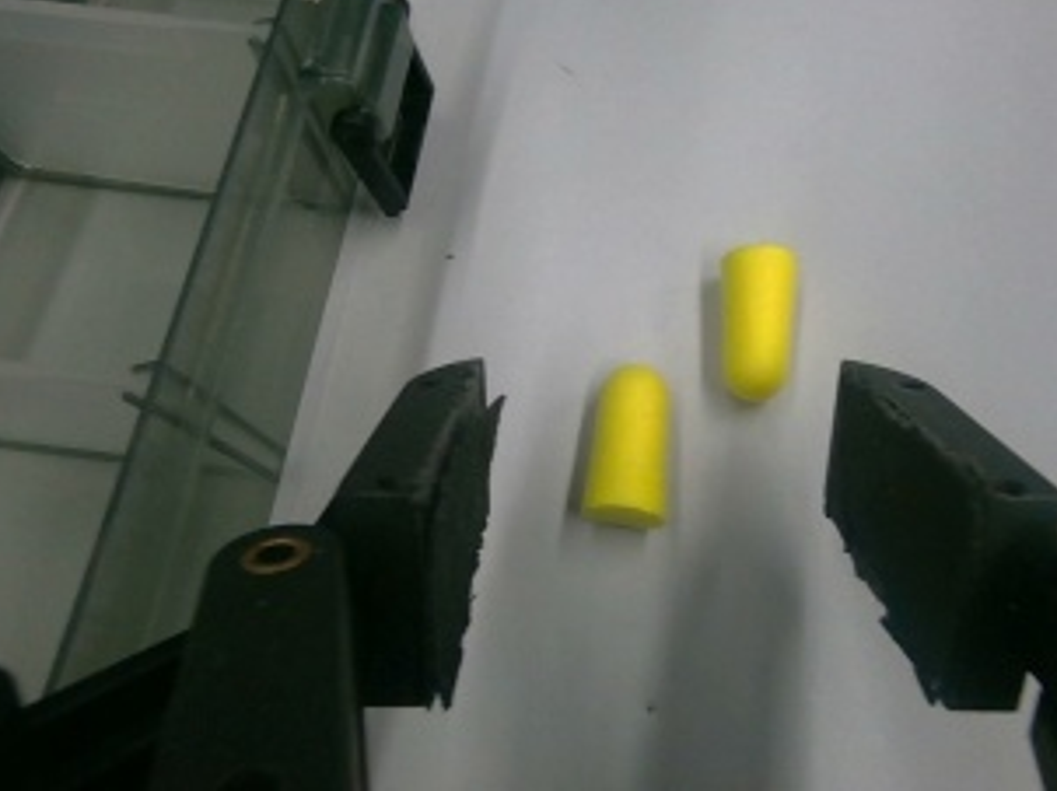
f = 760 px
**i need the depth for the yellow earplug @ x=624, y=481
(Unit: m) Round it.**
Maybe 0.11 metres.

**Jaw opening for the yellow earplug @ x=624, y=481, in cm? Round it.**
Around 1 centimetre, I'd say.

